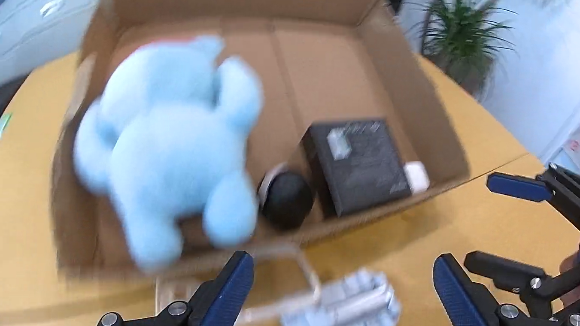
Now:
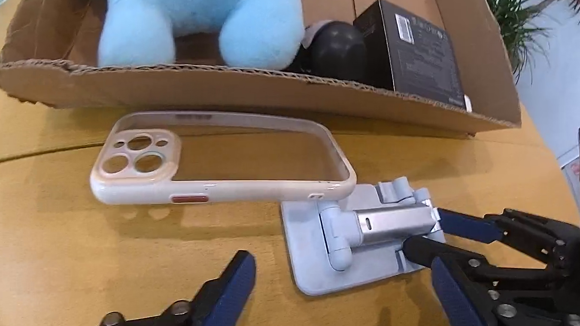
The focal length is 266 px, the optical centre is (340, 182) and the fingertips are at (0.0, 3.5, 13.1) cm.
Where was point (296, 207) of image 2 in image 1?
[289, 313]
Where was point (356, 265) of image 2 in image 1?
out of view
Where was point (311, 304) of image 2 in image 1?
out of view
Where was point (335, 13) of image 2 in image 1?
[281, 142]
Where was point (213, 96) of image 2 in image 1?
[215, 260]
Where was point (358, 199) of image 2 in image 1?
[329, 296]
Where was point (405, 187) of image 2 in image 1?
[364, 276]
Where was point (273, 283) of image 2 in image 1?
out of view
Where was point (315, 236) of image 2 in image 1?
out of view
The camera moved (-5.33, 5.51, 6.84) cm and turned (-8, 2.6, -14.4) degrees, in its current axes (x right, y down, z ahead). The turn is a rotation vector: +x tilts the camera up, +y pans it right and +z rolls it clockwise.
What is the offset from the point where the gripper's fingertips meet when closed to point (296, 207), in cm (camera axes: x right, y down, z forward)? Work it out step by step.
Same point in image 1: (289, 313)
Lens distortion: too large to triangulate
Depth by eye ≈ 14.5 cm
Right of the camera = (x - centre x) · depth / focal length = (296 - 340) · 14.5 / 266 = -2.4 cm
Down from the camera = (y - centre y) · depth / focal length = (207 - 182) · 14.5 / 266 = 1.4 cm
From the fingertips = (right, down, depth) - fingertips = (-2.4, 1.4, 14.5) - (0.0, 3.5, 13.1) = (-2.4, -2.1, 1.4) cm
Between the fingers? no
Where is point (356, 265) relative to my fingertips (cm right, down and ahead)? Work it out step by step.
Same point in image 1: out of view, so can't triangulate
Depth by eye ≈ 14.4 cm
Right of the camera ≈ 0.9 cm
Down from the camera ≈ 4.7 cm
From the fingertips = (right, down, depth) - fingertips = (0.9, 4.7, 14.4) - (0.0, 3.5, 13.1) = (0.9, 1.2, 1.3) cm
Between the fingers? maybe
